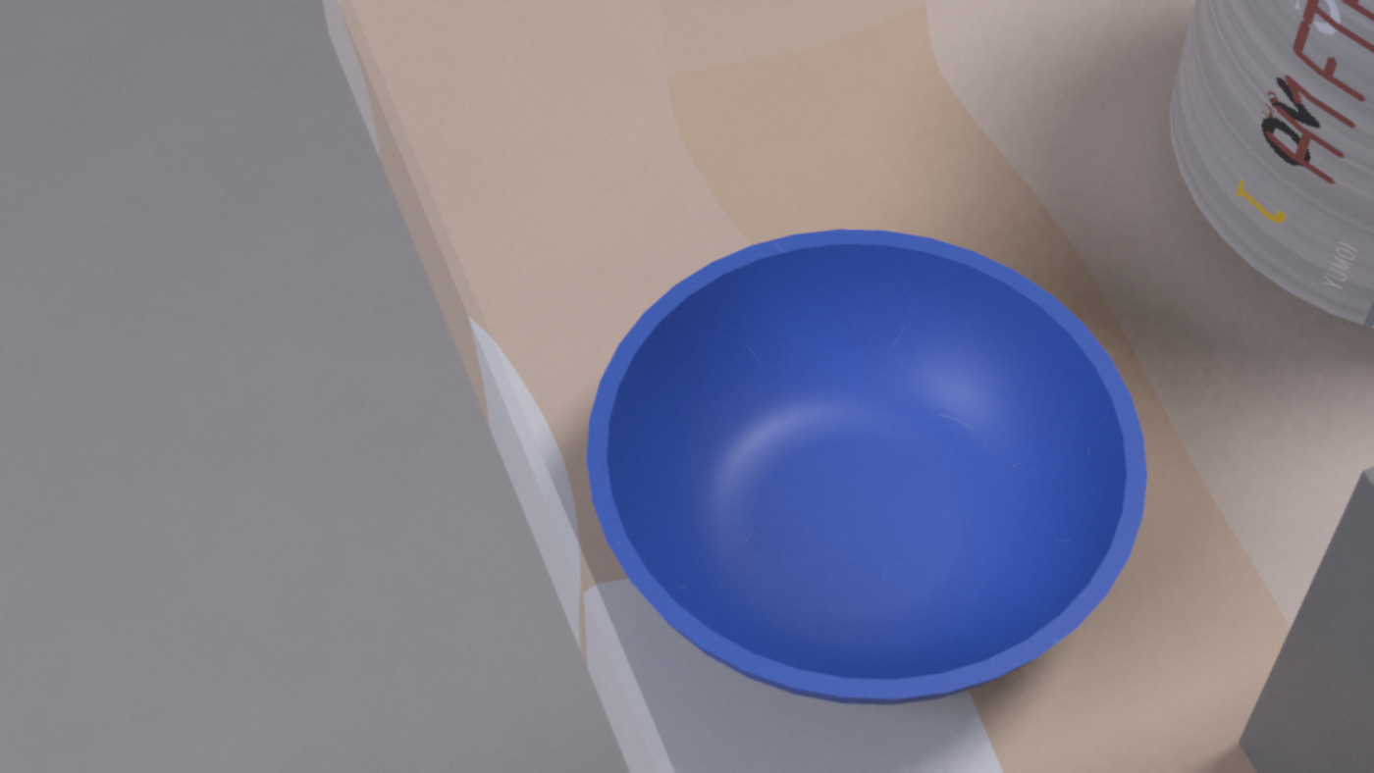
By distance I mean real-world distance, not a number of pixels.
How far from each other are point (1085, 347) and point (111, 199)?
3.550 feet

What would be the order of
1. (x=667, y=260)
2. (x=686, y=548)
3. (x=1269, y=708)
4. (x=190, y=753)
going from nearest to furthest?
(x=1269, y=708) → (x=686, y=548) → (x=667, y=260) → (x=190, y=753)

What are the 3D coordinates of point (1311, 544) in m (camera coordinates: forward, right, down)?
(0.361, 0.098, 0.025)

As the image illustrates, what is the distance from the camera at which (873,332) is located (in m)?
0.37

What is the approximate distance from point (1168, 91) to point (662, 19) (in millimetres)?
93

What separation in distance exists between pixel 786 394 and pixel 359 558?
868 mm

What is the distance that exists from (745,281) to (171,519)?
91.4cm

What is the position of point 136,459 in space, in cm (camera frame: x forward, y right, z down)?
(124.7, -29.9, 4.0)

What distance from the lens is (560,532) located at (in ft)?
1.19

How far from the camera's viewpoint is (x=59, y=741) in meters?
1.15

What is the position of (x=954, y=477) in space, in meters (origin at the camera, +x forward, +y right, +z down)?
(0.363, 0.042, 0.014)

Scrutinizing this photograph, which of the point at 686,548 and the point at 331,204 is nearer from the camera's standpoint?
the point at 686,548

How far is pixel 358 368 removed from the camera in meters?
1.28

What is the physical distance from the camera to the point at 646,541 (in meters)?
0.34

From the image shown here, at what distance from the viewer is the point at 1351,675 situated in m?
0.30

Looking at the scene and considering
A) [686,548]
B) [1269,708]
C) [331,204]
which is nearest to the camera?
[1269,708]

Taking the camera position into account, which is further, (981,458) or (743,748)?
(981,458)

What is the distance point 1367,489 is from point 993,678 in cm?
6.2

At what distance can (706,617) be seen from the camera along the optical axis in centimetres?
33.8

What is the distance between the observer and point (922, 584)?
35.2 centimetres

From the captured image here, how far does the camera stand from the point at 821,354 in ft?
1.21

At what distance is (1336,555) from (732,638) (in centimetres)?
8.9

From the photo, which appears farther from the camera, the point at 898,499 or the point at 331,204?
the point at 331,204
